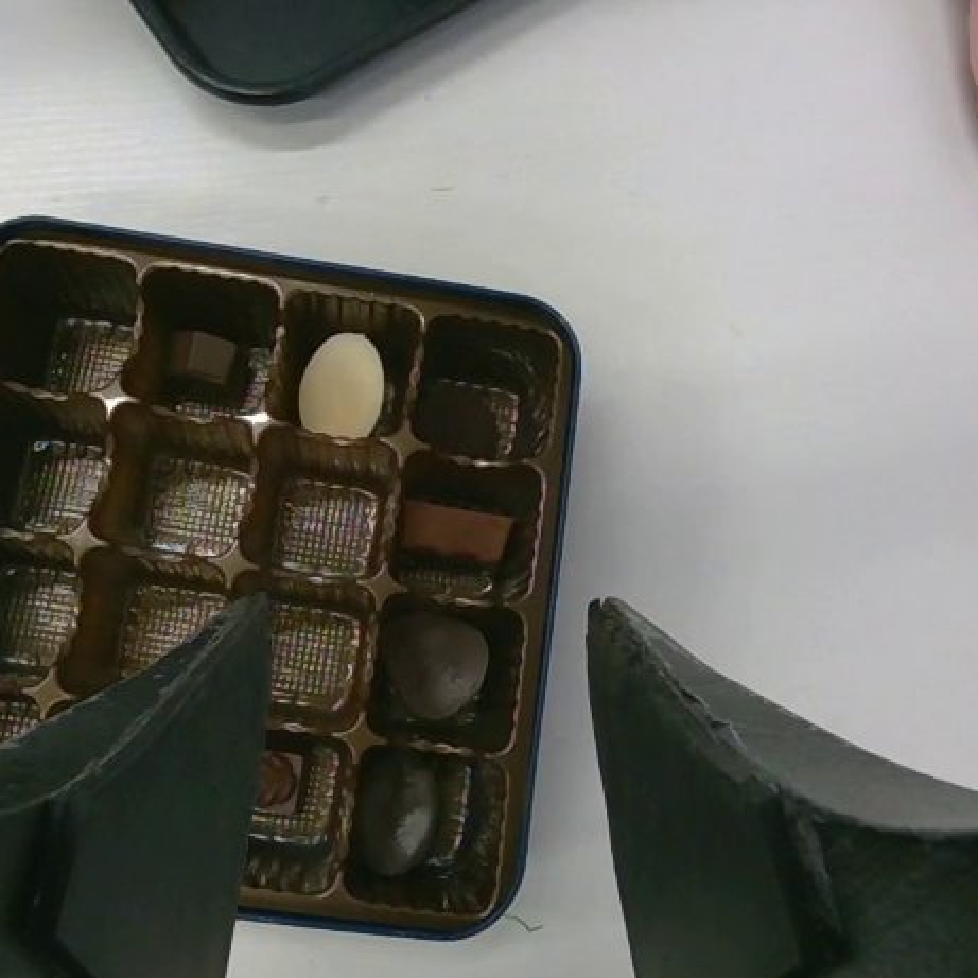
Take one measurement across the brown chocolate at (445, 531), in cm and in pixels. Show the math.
Real span ≈ 3.4 cm
Edges: (399, 523), (505, 542)
Apparent span = √((505 - 399)² + (542 - 523)²) = 108 px
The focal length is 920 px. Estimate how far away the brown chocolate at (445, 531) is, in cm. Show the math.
Depth = focal length · real span / apparent span = 920 · 3.4 / 108 = 29.0 cm
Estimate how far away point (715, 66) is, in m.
0.363
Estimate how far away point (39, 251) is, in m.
0.272
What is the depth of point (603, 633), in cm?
13.3
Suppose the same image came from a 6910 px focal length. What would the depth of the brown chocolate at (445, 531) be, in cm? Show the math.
Depth = focal length · real span / apparent span = 6910 · 3.4 / 108 = 217.5 cm
